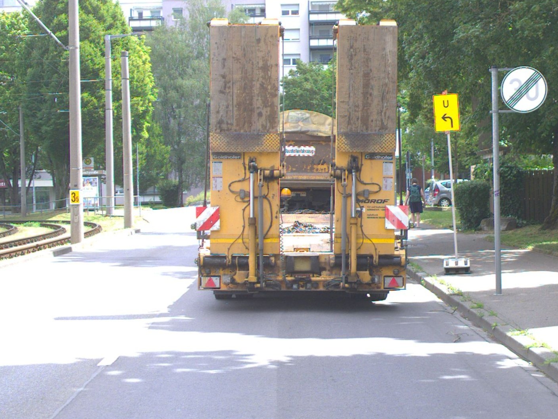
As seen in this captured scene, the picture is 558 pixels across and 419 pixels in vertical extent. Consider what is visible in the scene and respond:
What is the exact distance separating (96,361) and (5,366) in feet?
2.66

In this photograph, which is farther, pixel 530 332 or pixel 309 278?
pixel 309 278

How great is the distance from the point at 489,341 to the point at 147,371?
3999 mm

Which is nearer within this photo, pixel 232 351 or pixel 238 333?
pixel 232 351

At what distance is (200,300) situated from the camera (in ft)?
60.5

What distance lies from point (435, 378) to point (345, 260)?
520cm

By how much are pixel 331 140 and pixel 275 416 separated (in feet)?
59.4

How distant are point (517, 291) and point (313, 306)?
286 cm

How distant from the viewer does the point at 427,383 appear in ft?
35.0

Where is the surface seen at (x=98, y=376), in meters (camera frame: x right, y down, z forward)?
(-1.48, 1.36, 11.23)

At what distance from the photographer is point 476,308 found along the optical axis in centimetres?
1647

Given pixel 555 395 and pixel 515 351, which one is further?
pixel 515 351

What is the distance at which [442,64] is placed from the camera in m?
26.4

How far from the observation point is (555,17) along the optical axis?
24.7m

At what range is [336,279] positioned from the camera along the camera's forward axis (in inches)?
635

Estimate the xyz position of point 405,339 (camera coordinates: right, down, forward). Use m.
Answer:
(1.29, 1.32, 13.92)

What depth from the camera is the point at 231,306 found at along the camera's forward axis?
17671mm

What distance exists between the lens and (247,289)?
16137 mm

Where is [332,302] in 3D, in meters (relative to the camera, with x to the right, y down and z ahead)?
(0.72, 1.24, 18.28)

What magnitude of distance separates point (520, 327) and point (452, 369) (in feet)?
9.34

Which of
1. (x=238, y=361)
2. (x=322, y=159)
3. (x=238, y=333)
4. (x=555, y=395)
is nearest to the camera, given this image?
(x=555, y=395)

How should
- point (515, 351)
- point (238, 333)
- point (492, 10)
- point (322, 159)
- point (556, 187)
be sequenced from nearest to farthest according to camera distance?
point (515, 351)
point (238, 333)
point (492, 10)
point (322, 159)
point (556, 187)

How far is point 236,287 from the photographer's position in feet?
52.9
